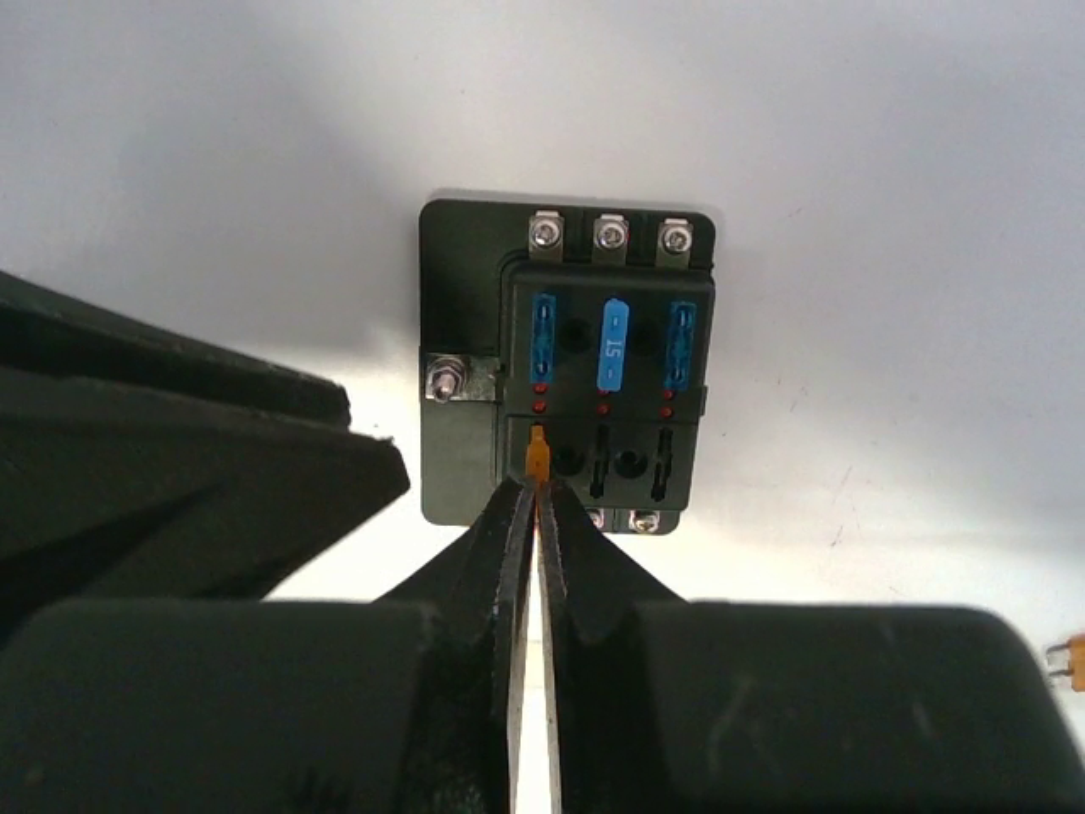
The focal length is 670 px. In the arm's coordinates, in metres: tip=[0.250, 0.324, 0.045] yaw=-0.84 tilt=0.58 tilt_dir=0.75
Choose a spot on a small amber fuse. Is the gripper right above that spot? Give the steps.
Small amber fuse: pixel (539, 465)
Going straight down, the gripper lands at: (526, 463)
Offset right in the picture ≈ 0.003 m
Offset up in the picture ≈ 0.001 m
Picture right, in the arm's axes = (cos(yaw), sin(yaw)) = (cos(-0.84), sin(-0.84)) = (0.667, -0.745)
Picture up, in the arm's axes = (-sin(yaw), cos(yaw)) = (0.745, 0.667)
Move = offset right × picture right + offset up × picture up = 0.003 × (0.667, -0.745) + 0.001 × (0.745, 0.667) = (0.003, -0.002) m
New position = tip + move = (0.250, 0.324) + (0.003, -0.002) = (0.253, 0.322) m
Distance to move = √(0.003² + (-0.002)²) = 0.004 m
Lined up (within 0.02 m)? 0.004 < 0.02, so yes
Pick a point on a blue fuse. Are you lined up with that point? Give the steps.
Blue fuse: pixel (616, 312)
Going straight down, the gripper lands at: (526, 463)
Offset right in the picture ≈ 0.021 m
Offset up in the picture ≈ 0.038 m
Picture right, in the arm's axes = (cos(yaw), sin(yaw)) = (cos(-0.84), sin(-0.84)) = (0.667, -0.745)
Picture up, in the arm's axes = (-sin(yaw), cos(yaw)) = (0.745, 0.667)
Move = offset right × picture right + offset up × picture up = 0.021 × (0.667, -0.745) + 0.038 × (0.745, 0.667) = (0.042, 0.010) m
New position = tip + move = (0.250, 0.324) + (0.042, 0.010) = (0.292, 0.334) m
Distance to move = √(0.042² + 0.010²) = 0.043 m
Lined up (within 0.02 m)? 0.043 ≥ 0.02, so no
